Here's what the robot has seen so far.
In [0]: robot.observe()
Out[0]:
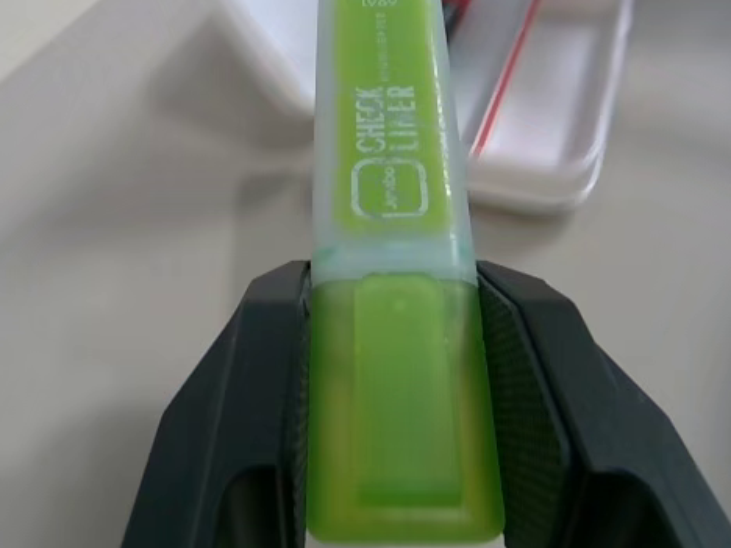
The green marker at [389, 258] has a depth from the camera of 87 millimetres.
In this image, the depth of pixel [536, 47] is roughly 255 millimetres.
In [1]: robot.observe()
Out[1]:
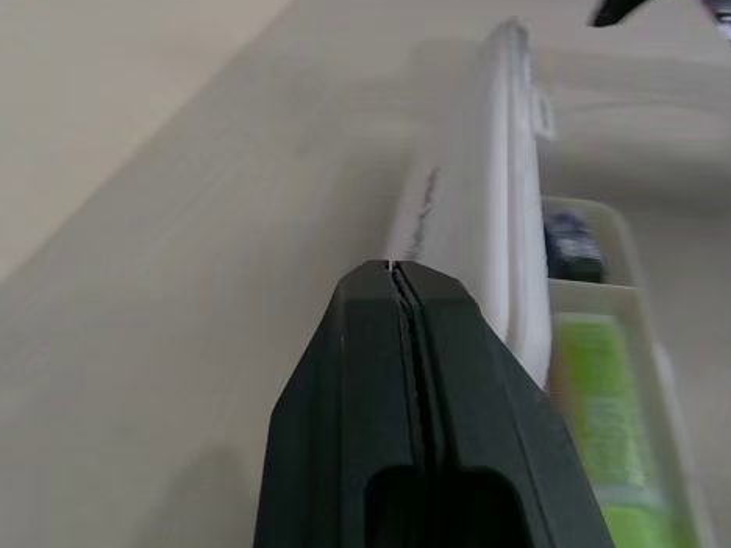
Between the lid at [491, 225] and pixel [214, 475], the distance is 104 millimetres.
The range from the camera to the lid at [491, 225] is 133 millimetres.
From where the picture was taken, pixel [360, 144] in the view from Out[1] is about 349 millimetres away.
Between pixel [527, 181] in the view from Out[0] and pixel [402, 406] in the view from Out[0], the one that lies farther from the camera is pixel [527, 181] in the view from Out[0].
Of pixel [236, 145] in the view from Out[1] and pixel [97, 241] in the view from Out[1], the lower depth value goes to pixel [97, 241] in the view from Out[1].
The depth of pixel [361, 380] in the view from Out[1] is 66 millimetres.
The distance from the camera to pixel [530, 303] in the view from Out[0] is 78 millimetres.
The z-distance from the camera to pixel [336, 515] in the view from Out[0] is 75 millimetres.
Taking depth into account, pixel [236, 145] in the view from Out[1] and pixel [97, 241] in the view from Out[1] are 108 millimetres apart.
